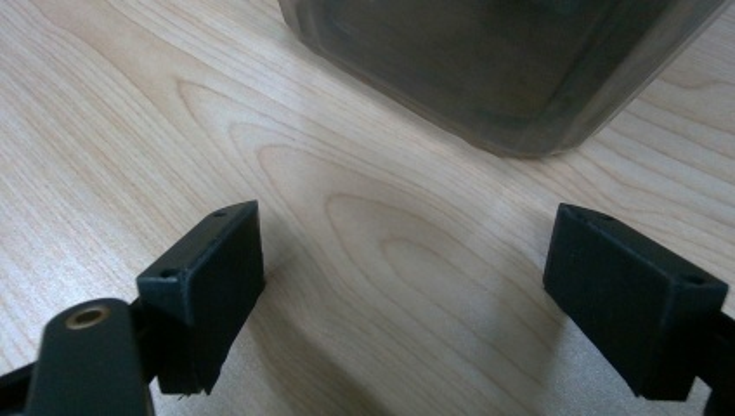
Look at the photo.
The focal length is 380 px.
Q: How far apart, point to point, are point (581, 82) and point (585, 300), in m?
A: 0.050 meters
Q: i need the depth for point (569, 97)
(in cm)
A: 9.3 centimeters
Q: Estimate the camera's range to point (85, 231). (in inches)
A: 4.3 inches
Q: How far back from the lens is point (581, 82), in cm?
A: 8.8 centimeters
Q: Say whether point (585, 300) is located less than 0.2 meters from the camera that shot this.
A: Yes
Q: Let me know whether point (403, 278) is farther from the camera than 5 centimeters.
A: Yes
